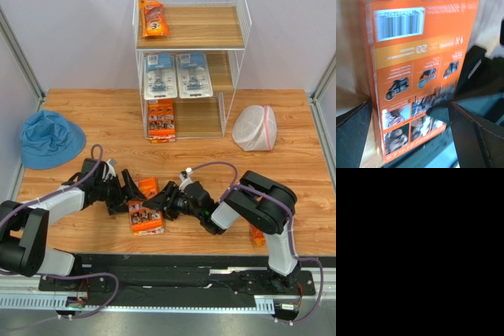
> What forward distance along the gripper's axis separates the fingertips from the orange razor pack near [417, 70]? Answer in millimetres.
10 millimetres
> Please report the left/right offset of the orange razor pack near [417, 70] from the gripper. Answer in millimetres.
right 6 millimetres
